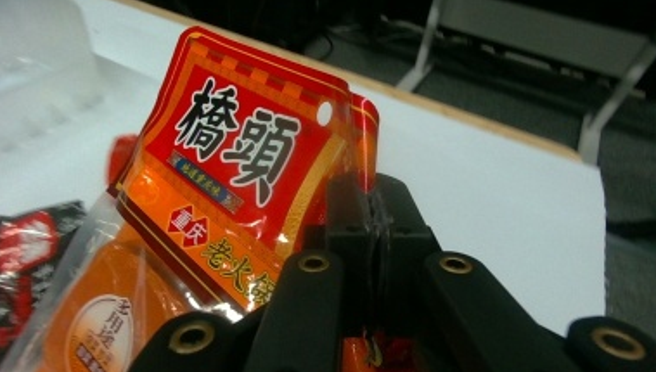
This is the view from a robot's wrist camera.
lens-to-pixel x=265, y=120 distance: 16.1 cm
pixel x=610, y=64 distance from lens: 140.0 cm
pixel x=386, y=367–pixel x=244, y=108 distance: 12.1 cm
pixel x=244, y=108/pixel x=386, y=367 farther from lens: pixel x=244, y=108
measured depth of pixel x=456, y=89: 171.1 cm
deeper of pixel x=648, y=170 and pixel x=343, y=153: pixel x=648, y=170
